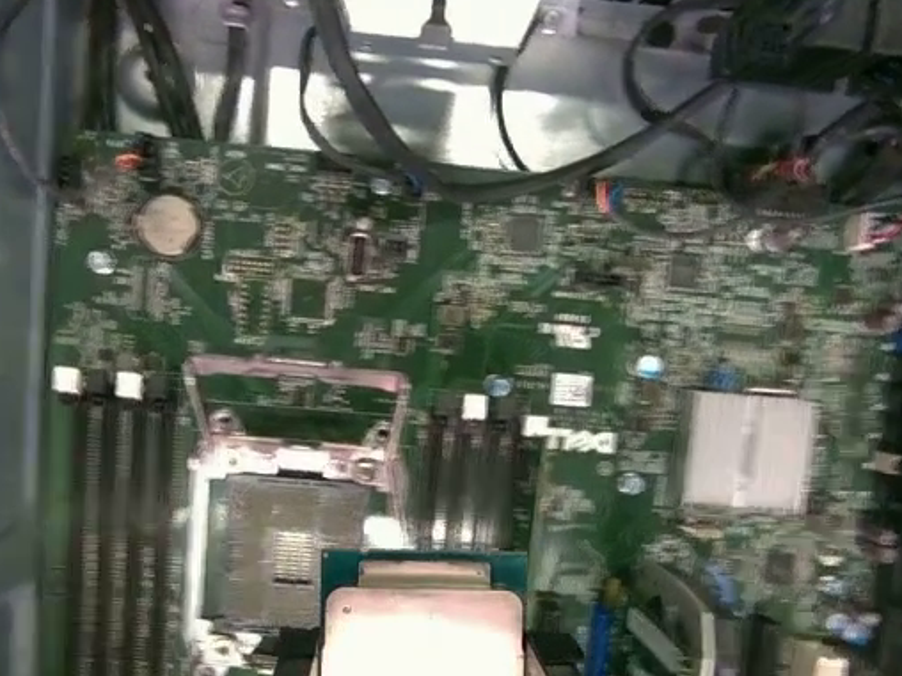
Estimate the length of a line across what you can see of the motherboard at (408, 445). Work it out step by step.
Actual span ≈ 30.6 cm
Opposite edges: (47, 436), (872, 457)
Apparent span = sqrt((872 - 47)^2 + (457 - 436)^2) = 825 px
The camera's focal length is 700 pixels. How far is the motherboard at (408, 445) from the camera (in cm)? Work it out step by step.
Distance = focal length * actual span / apparent span = 700 * 30.6 / 825 = 26.0 cm
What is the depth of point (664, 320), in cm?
25.5
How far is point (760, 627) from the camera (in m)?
0.264
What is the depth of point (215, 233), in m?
0.247
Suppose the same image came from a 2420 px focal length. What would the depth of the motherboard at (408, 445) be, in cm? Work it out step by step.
Distance = focal length * actual span / apparent span = 2420 * 30.6 / 825 = 89.8 cm
